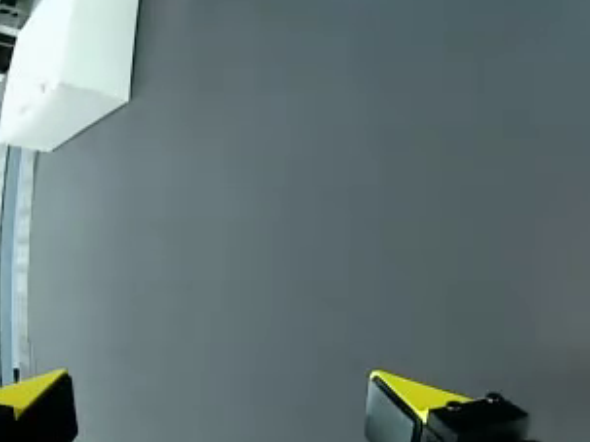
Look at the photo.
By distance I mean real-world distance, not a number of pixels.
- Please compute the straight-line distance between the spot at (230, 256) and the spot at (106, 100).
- A string stretched from the spot at (230, 256) to the spot at (106, 100) would measure 38.2 cm.
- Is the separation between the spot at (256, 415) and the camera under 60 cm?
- yes
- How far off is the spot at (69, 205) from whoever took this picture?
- The spot at (69, 205) appears at a camera distance of 75.0 cm.
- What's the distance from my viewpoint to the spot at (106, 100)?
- The spot at (106, 100) lies at roughly 62.6 cm from the camera.
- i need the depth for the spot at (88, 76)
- Measured from the camera, the spot at (88, 76) is 57.5 cm away.
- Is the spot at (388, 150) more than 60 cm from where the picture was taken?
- no
